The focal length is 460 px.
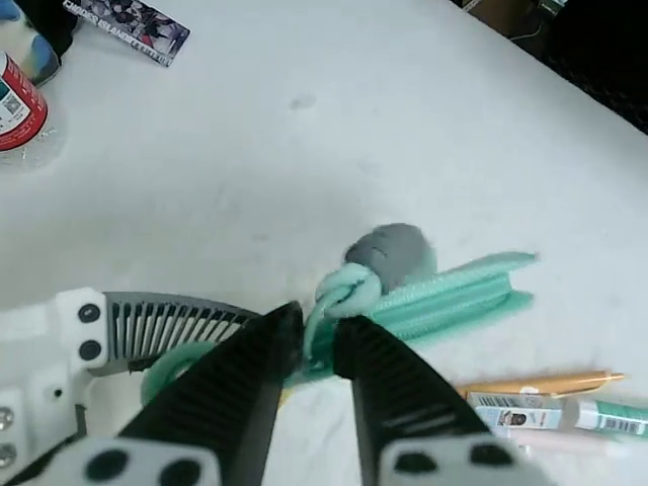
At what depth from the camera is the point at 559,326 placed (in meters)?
0.358

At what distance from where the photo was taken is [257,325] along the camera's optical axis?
12.6 centimetres

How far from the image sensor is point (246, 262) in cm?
36.9

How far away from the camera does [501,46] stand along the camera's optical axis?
1.564 ft

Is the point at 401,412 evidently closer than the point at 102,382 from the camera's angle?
Yes

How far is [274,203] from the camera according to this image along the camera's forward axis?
39.3 cm

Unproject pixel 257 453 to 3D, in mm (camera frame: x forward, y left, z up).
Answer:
(96, 16, -44)

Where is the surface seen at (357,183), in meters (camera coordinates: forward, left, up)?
(0.405, -0.021, 0.053)

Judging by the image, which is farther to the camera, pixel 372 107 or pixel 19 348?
pixel 372 107

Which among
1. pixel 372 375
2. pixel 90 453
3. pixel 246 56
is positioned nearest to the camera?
pixel 90 453

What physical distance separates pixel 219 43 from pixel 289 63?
0.248ft

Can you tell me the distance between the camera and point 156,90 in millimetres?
437

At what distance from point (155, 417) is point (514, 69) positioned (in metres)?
0.483

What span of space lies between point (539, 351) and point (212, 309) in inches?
10.99

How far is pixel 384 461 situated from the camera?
0.078 meters

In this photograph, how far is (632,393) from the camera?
1.116ft

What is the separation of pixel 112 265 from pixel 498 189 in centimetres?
33.1

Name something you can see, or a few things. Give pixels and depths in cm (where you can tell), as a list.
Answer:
- grey pompom (390, 248)
- red can (15, 101): 34.3 cm
- printed card (127, 20): 44.3 cm
- mint-green pouch (446, 294)
